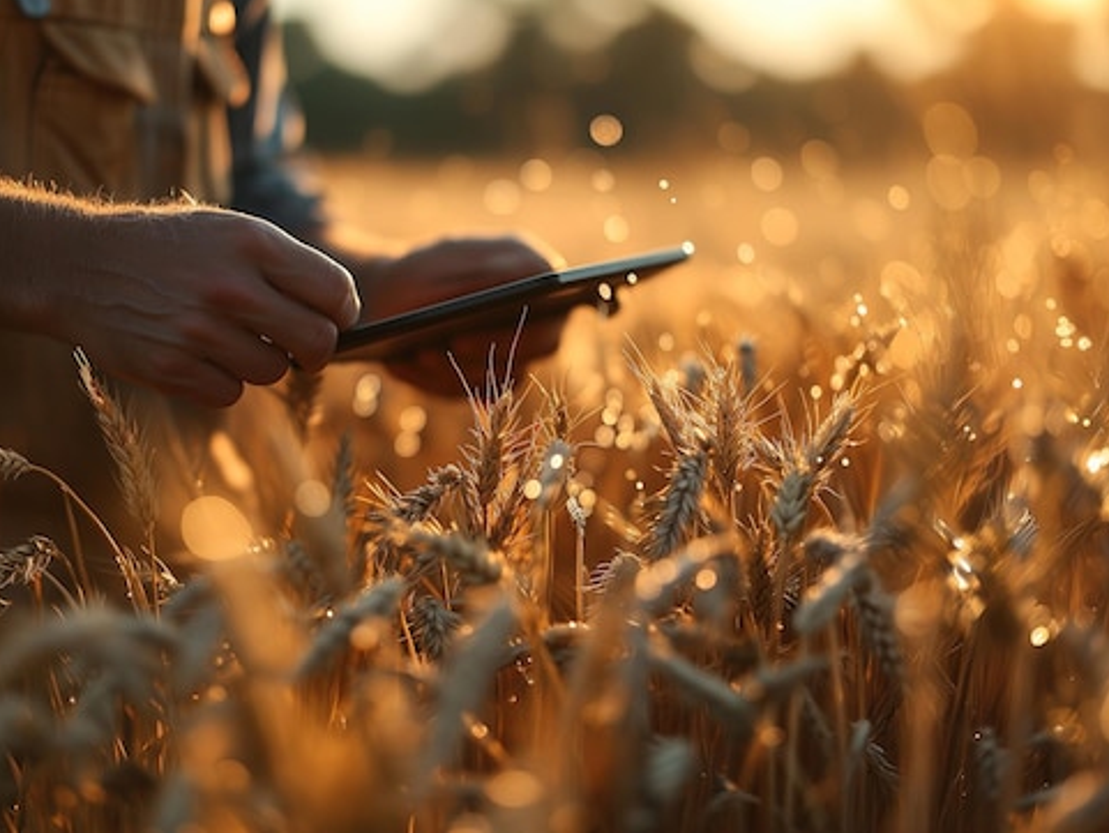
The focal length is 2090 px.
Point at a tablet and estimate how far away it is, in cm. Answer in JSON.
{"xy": [506, 303], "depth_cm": 96.0}
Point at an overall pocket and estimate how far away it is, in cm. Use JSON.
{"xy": [91, 109], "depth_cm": 120.1}
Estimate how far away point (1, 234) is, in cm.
91.5
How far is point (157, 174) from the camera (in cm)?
126.2
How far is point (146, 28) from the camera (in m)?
1.23
